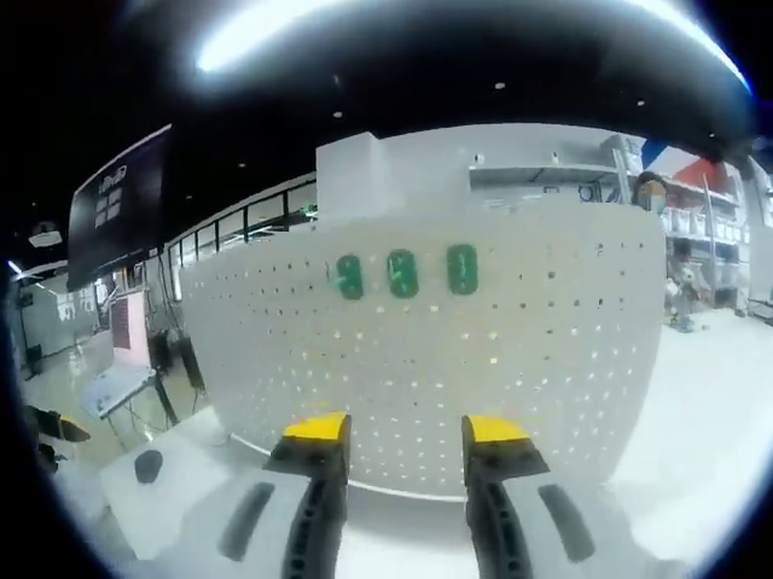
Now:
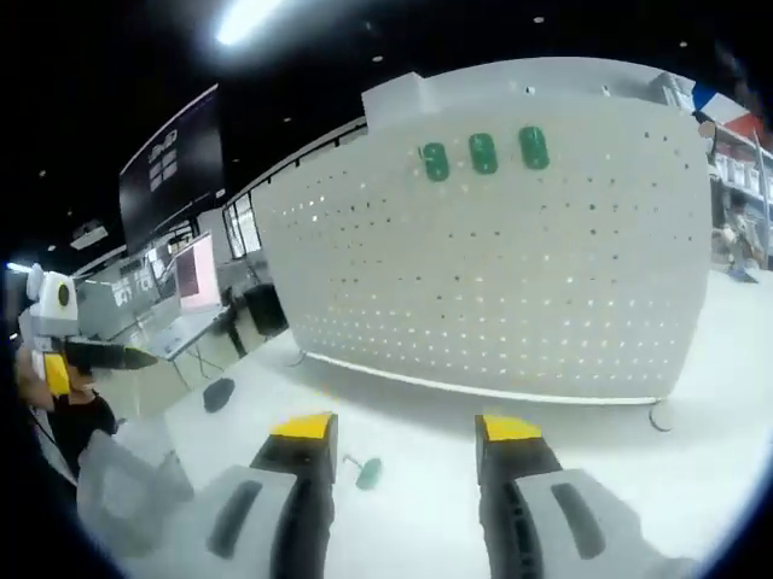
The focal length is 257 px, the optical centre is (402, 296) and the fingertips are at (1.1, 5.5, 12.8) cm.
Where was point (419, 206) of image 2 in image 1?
[334, 323]
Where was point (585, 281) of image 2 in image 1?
[524, 387]
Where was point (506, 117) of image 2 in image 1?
[434, 232]
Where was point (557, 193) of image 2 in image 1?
[484, 320]
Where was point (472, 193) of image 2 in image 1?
[389, 315]
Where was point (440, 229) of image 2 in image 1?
[354, 350]
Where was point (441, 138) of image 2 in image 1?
[358, 251]
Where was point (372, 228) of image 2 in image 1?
[287, 337]
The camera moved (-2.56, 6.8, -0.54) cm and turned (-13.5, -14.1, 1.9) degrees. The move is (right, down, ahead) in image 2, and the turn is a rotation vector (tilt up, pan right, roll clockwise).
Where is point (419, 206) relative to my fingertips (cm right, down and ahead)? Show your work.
Same point in image 1: (334, 323)
Lens distortion: too large to triangulate
Estimated depth ≈ 27.4 cm
Right of the camera ≈ 1.9 cm
Down from the camera ≈ -10.0 cm
From the fingertips = (right, down, depth) − fingertips = (1.9, -10.0, 27.4) − (1.1, 5.5, 12.8) = (0.8, -15.5, 14.6) cm
Between the fingers? no
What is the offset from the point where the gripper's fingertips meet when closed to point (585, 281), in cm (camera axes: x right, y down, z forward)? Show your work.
Same point in image 1: (524, 387)
Lens distortion: too large to triangulate
Estimated depth ≈ 21.4 cm
Right of the camera ≈ 18.6 cm
Down from the camera ≈ -1.5 cm
From the fingertips = (right, down, depth) − fingertips = (18.6, -1.5, 21.4) − (1.1, 5.5, 12.8) = (17.5, -7.0, 8.6) cm
Between the fingers? no
